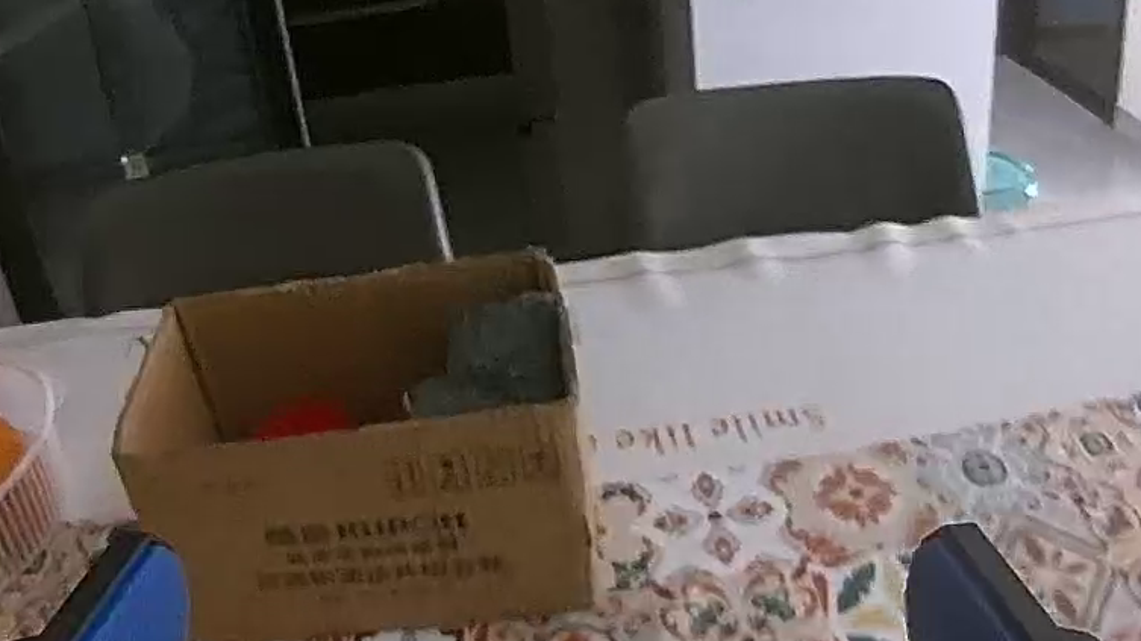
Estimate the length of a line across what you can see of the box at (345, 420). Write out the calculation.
Real size ≈ 20.4 cm
Endpoints: (329, 281), (370, 630)
Size in the image = √((370 − 329)² + (630 − 281)²) = 351 px
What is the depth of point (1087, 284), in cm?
71.7
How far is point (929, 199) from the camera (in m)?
0.875
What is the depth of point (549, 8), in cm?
178.9
